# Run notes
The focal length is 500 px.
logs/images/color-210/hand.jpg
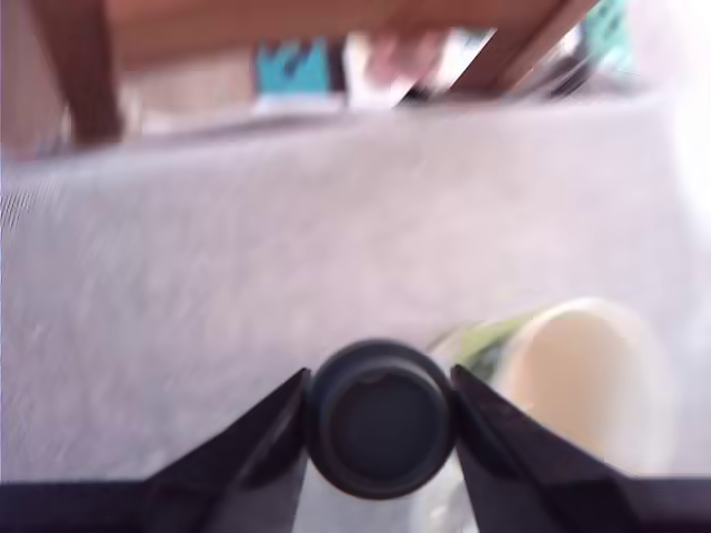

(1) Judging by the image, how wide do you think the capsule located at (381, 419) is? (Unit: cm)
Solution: 3.3
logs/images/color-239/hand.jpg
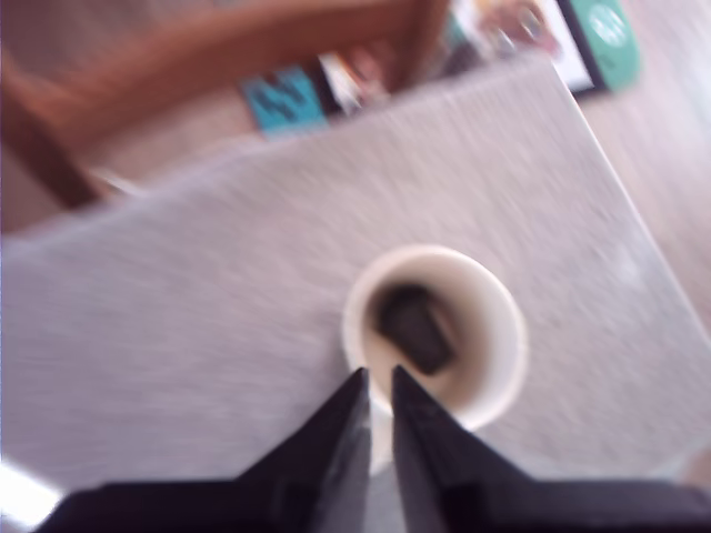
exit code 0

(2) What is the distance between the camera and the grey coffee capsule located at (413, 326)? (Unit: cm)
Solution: 30.3
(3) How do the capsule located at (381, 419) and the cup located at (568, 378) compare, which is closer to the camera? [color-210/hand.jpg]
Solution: capsule
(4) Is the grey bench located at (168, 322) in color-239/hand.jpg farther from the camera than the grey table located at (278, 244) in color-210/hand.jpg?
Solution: Yes.
